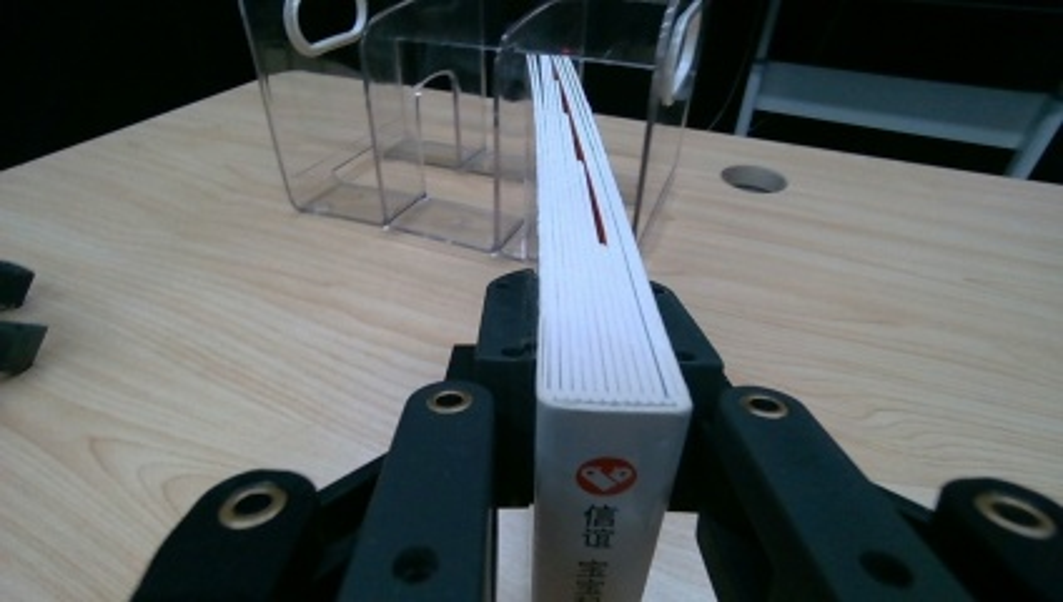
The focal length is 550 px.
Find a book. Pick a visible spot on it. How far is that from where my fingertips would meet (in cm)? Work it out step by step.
Where the fingertips would meet: at (573, 332), depth ≈ 11.2 cm
Book: at (590, 274), depth ≈ 9.2 cm
Forward = object depth - fingertip depth = 9.2 - 11.2 = -2.0 cm
Right of the fingertips ≈ 0.1 cm
Down from the fingertips ≈ -1.1 cm
Total distance = √(forward² + right² + down²) = √((-2.0)² + 0.1² + (-1.1)²) = 2.3 cm
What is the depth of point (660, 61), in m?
0.240
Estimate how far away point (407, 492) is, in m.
0.057
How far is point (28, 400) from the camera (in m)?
0.245
